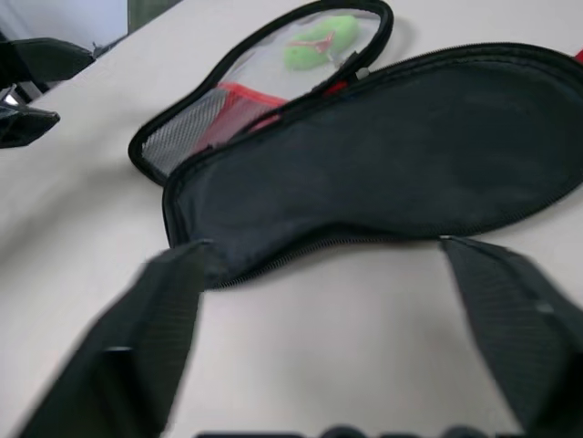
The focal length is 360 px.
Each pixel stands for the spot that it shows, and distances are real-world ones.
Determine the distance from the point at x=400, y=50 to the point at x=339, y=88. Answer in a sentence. It's about 64 millimetres.
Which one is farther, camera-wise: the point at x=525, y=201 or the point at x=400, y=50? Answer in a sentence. I think the point at x=400, y=50.
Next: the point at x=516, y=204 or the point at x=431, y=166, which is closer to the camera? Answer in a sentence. The point at x=516, y=204 sits closer.
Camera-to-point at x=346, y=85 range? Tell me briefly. 279 millimetres or so.
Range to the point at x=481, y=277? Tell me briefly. About 84 millimetres.
